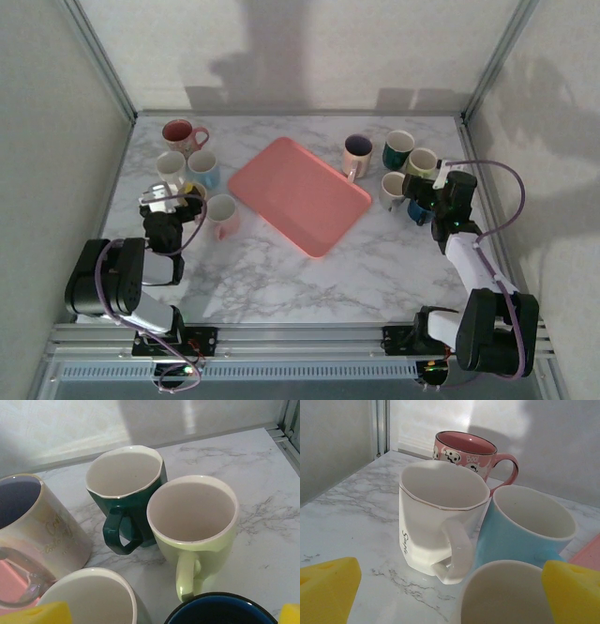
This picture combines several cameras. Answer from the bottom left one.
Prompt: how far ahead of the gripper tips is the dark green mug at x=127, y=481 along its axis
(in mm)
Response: 186 millimetres

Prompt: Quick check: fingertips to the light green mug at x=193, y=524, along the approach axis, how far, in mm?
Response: 160 millimetres

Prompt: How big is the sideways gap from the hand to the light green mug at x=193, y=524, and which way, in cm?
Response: 2.0 centimetres right

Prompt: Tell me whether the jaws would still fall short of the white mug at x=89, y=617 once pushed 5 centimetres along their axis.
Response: Yes

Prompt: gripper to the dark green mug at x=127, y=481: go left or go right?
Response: Left

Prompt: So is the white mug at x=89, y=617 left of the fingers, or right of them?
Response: Left

